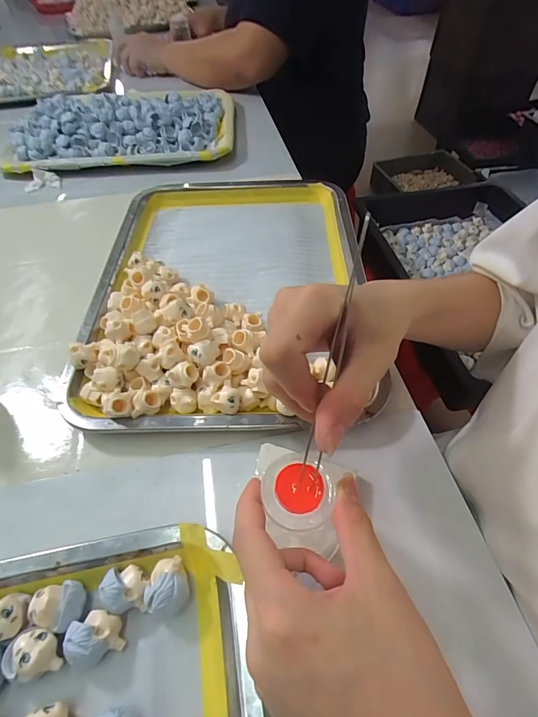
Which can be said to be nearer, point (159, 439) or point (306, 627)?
point (306, 627)

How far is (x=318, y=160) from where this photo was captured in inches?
38.28

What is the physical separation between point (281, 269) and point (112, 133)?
0.42 m

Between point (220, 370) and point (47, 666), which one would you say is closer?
point (47, 666)

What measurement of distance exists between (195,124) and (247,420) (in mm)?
534

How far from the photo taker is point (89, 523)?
25.7cm

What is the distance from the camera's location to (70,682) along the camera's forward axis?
7.82 inches

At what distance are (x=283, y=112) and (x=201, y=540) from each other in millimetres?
893

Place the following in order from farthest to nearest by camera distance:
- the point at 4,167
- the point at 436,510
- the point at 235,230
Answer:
the point at 4,167 → the point at 235,230 → the point at 436,510

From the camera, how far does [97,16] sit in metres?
1.24

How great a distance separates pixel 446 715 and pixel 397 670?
19 mm

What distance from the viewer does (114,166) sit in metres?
0.58

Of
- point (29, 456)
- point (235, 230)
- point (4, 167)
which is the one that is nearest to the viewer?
point (29, 456)

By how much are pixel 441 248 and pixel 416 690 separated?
0.73 meters

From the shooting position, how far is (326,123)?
2.898ft

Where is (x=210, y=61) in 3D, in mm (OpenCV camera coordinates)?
(-117, -597, 751)

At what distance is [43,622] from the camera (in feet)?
0.67

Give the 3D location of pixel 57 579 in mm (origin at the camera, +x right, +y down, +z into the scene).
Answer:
(-126, 132, 223)

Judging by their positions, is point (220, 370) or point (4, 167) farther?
point (4, 167)

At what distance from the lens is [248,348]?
305 mm

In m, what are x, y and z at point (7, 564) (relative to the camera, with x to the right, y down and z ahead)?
(-0.156, 0.123, 0.223)

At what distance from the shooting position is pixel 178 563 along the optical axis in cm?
21.9

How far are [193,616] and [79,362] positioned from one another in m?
0.20
